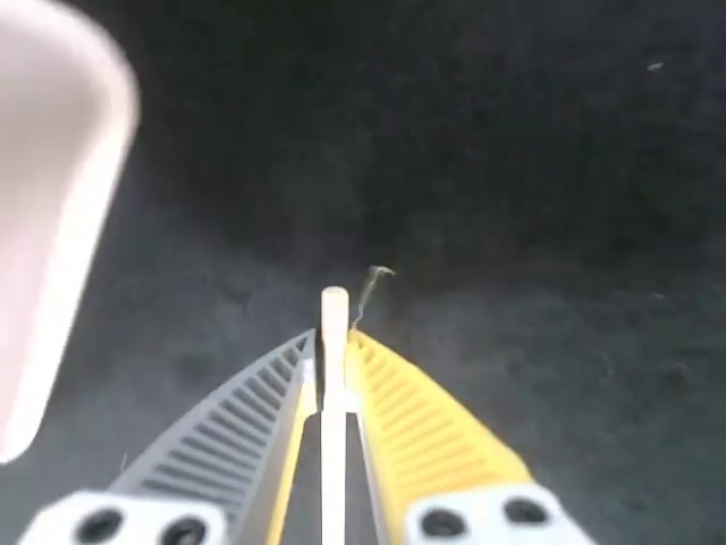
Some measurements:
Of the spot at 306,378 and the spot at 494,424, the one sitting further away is the spot at 494,424.
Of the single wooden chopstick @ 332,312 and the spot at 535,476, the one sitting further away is the spot at 535,476.
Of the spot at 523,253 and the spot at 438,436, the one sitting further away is the spot at 523,253.
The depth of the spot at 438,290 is 14.2 centimeters.
